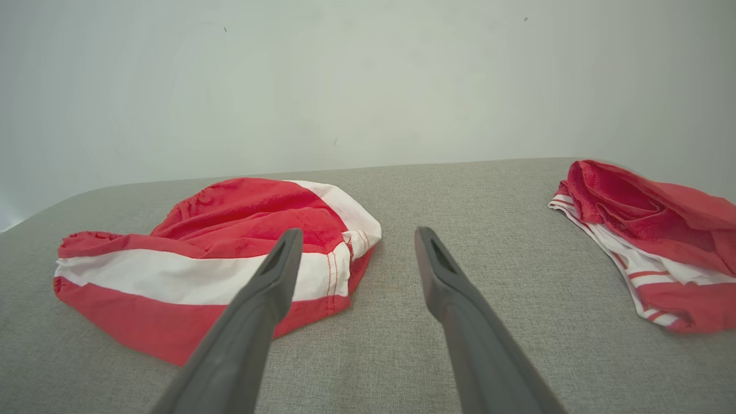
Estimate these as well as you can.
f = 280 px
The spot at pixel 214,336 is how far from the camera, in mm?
It's 64 mm away.
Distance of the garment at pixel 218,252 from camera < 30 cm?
Yes
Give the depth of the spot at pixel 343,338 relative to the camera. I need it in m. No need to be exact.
0.20 m, roughly.
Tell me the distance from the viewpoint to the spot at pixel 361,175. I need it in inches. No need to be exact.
I'd say 17 in.
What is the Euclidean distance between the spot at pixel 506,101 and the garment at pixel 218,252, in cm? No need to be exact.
60 cm
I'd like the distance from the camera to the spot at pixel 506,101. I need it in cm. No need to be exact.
Its depth is about 58 cm.
